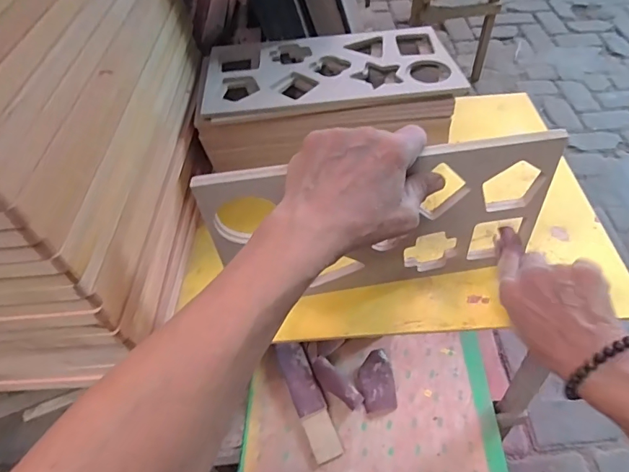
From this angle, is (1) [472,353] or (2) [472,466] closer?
(2) [472,466]

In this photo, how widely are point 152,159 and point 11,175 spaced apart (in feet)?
0.63

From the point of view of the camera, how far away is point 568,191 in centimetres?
51.3

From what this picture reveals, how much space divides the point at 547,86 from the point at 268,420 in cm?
160.0

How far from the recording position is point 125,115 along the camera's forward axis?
391 millimetres

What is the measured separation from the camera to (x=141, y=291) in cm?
39.6

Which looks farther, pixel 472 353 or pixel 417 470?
pixel 472 353

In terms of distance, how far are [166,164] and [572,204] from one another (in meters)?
0.46

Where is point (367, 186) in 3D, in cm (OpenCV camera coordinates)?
(3.7, -3.4, 30.8)

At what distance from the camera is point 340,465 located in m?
0.68

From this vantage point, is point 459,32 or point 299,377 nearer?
point 299,377

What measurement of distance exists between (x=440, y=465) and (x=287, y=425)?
246 mm

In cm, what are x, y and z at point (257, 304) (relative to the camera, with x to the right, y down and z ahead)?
(-3.2, 3.9, 26.1)

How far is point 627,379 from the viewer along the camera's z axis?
299 millimetres

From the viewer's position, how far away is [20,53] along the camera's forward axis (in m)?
0.27

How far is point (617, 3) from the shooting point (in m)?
2.05

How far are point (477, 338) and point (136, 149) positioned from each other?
652 millimetres

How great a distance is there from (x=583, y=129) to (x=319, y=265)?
1.57 metres

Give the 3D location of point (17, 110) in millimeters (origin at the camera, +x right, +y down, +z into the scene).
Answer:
(-161, -68, 261)

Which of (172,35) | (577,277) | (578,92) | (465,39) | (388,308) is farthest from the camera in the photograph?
(465,39)

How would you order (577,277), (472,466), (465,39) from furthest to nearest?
(465,39)
(472,466)
(577,277)

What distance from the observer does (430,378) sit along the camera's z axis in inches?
29.62

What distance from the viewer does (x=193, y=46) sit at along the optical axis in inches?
23.28
